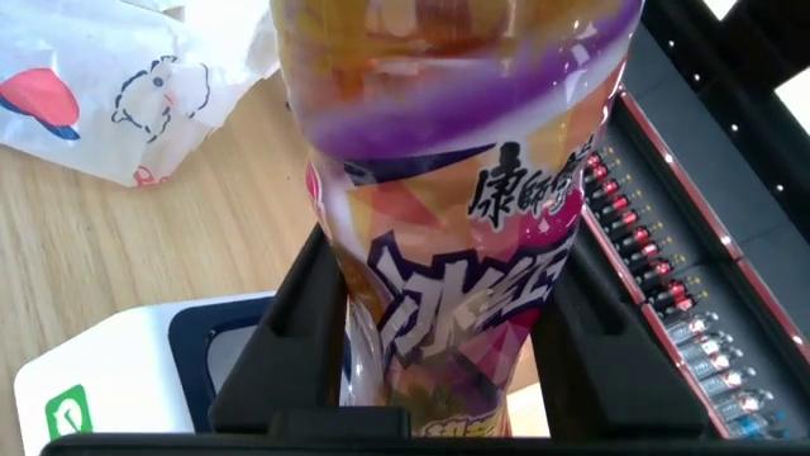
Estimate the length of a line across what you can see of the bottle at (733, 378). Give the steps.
Actual size ≈ 18.2 cm
Opposite edges: (703, 390), (754, 371)
Apparent size = √((754 - 703)² + (390 - 371)²) = 54 px
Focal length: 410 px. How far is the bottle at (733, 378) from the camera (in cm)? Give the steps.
Distance = focal length × actual size / apparent size = 410 × 18.2 / 54 = 138.2 cm
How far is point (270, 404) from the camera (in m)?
0.07
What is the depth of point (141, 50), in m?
0.18
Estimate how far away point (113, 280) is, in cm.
18.1
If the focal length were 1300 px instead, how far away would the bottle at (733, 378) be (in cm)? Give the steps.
Distance = focal length × actual size / apparent size = 1300 × 18.2 / 54 = 438.1 cm
